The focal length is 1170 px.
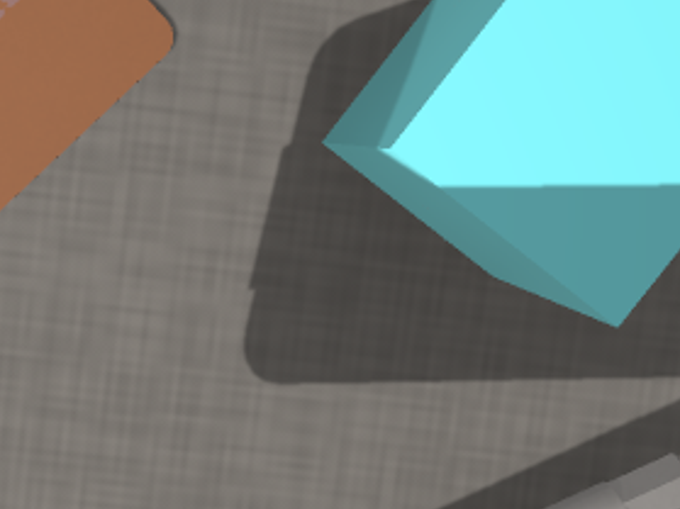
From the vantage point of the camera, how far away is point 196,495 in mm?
161

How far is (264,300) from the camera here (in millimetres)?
160

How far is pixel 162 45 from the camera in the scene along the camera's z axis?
0.500 ft

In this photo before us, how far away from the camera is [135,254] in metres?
0.156

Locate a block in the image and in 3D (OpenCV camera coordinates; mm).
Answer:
(586,88), at (24, -17, 122)

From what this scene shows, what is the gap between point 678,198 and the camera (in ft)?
0.410

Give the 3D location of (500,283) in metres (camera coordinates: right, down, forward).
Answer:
(0.022, 0.004, 0.165)

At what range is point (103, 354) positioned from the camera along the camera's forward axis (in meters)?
0.156

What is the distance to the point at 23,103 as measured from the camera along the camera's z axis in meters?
0.150

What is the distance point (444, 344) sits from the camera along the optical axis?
0.165 meters
